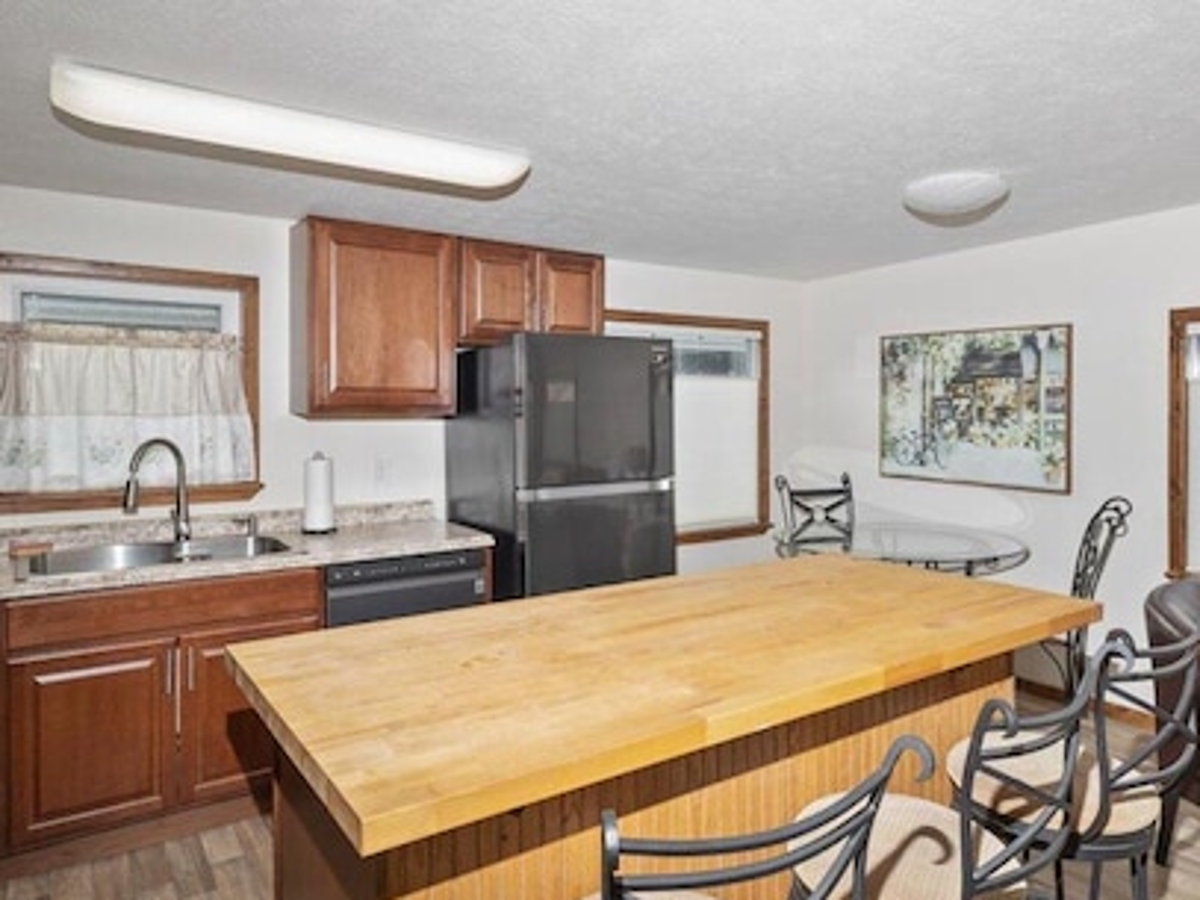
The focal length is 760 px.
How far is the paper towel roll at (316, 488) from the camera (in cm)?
339.5
